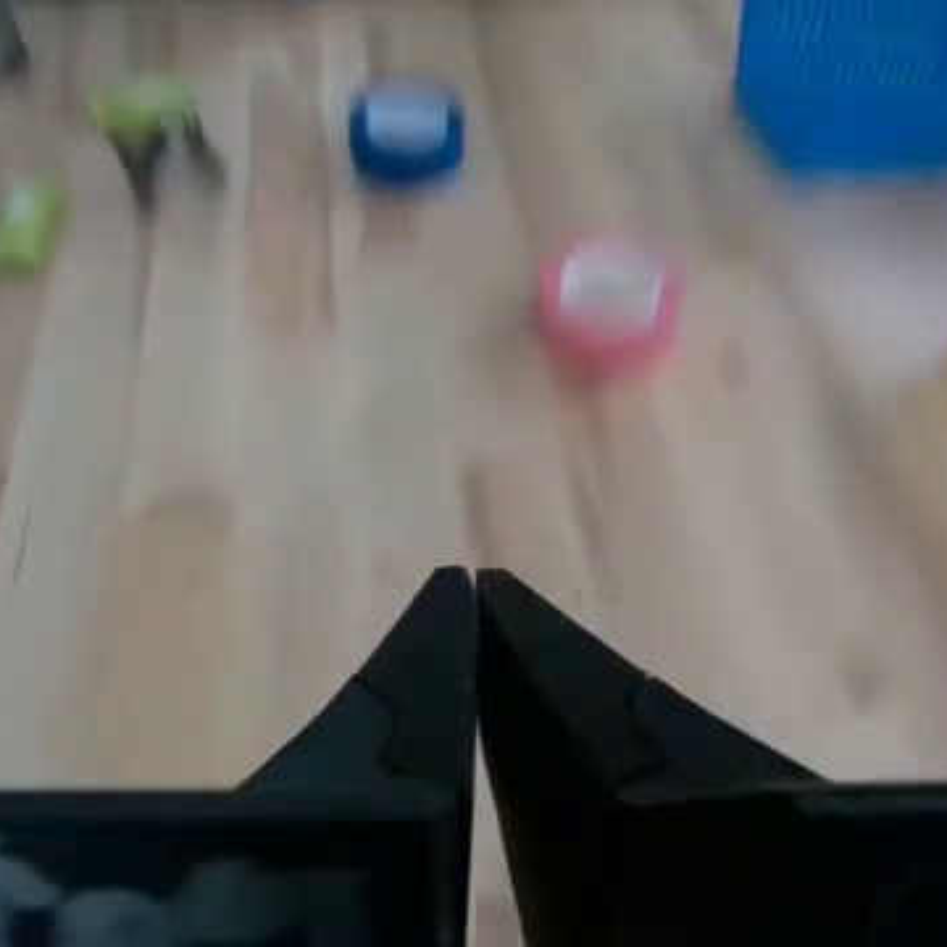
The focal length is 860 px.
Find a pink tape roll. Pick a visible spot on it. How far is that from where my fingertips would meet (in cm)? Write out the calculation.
Where the fingertips would meet: pixel (489, 615), depth ≈ 10.9 cm
Pink tape roll: pixel (608, 298), depth ≈ 36.9 cm
Ahead = object depth - fingertip depth = 36.9 - 10.9 = 26.0 cm
Right of the fingertips ≈ 7.7 cm
Down from the fingertips ≈ -9.2 cm
Straight-line distance = √(ahead² + right² + down²) = √(26.0² + 7.7² + (-9.2)²) = 28.6 cm
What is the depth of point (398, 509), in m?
0.328
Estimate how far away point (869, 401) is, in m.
0.361
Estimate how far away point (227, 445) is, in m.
0.344
